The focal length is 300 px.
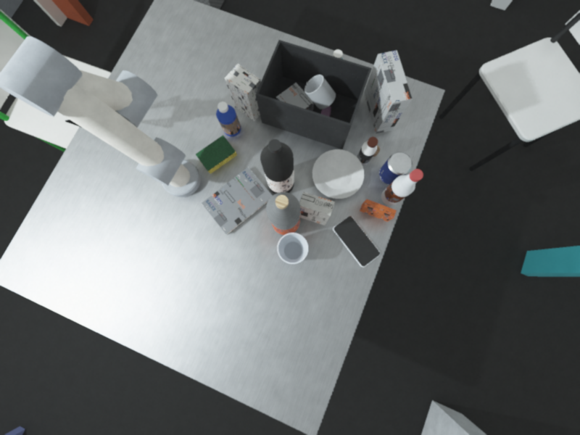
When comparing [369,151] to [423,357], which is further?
[423,357]

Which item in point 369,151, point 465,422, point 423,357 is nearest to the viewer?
point 369,151

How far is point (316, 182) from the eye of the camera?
1.01 meters

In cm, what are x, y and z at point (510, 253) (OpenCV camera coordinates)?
(128.6, 20.9, 176.5)

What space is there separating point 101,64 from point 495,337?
9.776ft

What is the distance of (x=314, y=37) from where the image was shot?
2.06 metres

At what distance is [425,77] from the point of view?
6.514ft

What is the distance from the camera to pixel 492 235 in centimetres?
178.6

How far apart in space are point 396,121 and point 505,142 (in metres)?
1.35

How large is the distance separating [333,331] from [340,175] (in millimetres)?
507

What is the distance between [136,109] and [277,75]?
19.12 inches

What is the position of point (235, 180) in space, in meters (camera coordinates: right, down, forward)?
(-0.181, -0.125, 1.013)

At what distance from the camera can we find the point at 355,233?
984mm

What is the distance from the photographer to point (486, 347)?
167.3 centimetres

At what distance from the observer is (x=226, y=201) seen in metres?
1.00

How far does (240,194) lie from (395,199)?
49.5cm

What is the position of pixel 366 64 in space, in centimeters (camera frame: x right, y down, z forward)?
(27.9, -55.7, 110.6)

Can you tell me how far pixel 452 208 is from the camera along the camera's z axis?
1.82 meters

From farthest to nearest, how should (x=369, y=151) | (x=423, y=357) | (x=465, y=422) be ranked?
1. (x=423, y=357)
2. (x=465, y=422)
3. (x=369, y=151)

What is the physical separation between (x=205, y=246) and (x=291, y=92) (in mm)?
594

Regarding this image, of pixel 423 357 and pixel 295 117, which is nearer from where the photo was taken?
pixel 295 117

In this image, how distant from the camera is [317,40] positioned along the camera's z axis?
2.05 m
